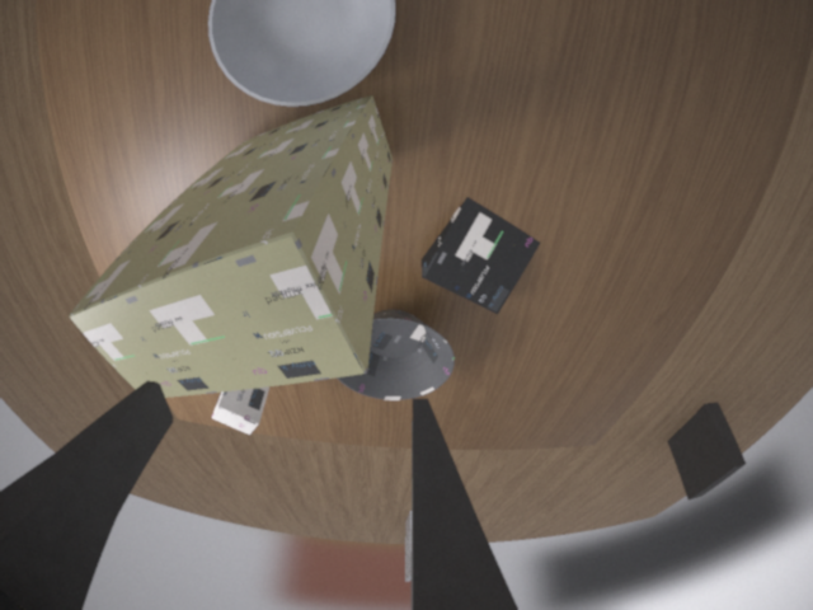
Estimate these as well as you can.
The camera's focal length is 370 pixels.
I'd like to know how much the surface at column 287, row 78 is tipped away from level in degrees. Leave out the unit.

42

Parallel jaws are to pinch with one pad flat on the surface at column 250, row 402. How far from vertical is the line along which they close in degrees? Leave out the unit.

90

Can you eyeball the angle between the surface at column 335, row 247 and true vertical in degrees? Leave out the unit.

0

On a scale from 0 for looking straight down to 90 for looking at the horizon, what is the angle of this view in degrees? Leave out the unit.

41

